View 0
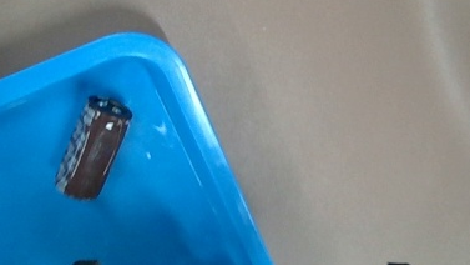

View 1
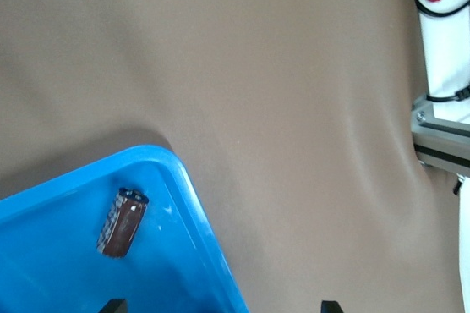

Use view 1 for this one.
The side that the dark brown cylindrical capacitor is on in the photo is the left.
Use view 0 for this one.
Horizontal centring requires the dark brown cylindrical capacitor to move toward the right.
